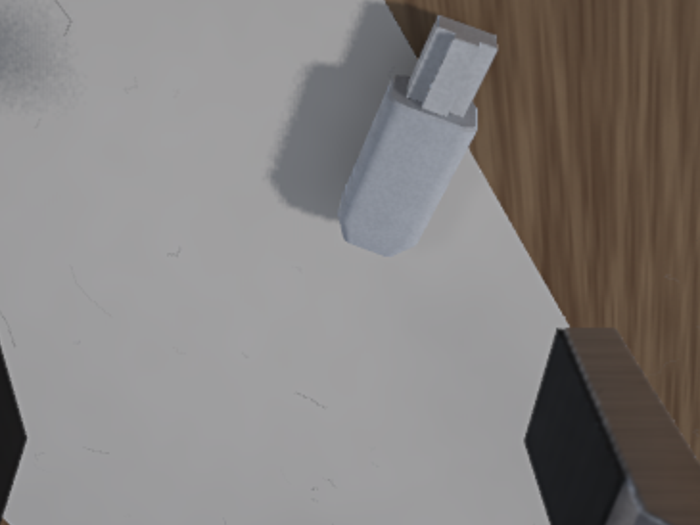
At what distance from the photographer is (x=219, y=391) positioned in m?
0.223

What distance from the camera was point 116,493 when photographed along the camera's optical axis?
261mm

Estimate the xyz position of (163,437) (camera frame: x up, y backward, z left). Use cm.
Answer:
(-5.4, -24.0, 5.8)

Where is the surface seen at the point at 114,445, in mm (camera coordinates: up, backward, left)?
(-58, -246, 75)

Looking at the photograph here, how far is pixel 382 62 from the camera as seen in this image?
0.157 meters

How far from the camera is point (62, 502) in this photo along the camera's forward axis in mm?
270

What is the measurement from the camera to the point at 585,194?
17.1 cm

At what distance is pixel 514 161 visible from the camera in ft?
0.551

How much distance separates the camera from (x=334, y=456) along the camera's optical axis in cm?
23.3

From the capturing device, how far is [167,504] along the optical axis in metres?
0.261
